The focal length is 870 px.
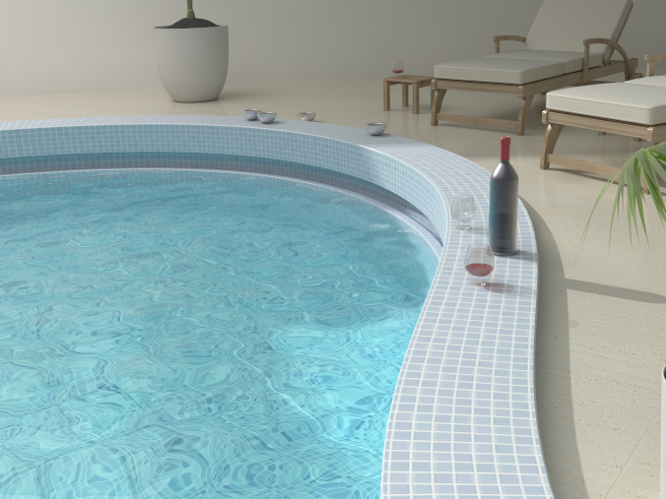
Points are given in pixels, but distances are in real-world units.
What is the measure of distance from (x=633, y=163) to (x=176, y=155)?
4.93 m

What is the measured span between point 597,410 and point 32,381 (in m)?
1.94

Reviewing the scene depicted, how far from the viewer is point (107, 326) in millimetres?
3563

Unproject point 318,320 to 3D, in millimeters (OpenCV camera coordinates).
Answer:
(-58, 287, 3556)

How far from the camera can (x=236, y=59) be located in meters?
8.63

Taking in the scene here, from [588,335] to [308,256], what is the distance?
1864mm

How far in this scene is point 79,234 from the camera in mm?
4794

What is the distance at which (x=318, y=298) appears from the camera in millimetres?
3785

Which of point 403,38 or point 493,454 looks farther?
point 403,38

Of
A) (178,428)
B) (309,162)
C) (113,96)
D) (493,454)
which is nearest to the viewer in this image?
(493,454)

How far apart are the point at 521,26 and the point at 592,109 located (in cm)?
497

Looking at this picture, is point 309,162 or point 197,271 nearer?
point 197,271

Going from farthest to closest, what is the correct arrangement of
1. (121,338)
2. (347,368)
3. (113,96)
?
1. (113,96)
2. (121,338)
3. (347,368)

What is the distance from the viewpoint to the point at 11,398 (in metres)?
2.99

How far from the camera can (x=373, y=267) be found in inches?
163

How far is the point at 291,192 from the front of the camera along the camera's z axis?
5.54 m

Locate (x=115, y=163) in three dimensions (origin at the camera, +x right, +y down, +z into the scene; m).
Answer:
(-1.59, -0.63, 6.38)

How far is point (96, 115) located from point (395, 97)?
252 centimetres

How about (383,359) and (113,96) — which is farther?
(113,96)

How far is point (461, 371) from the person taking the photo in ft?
7.65

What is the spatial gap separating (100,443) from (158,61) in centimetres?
538

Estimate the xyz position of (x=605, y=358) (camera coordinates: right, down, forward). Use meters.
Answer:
(0.80, 0.32, 2.56)

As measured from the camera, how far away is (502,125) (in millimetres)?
5858
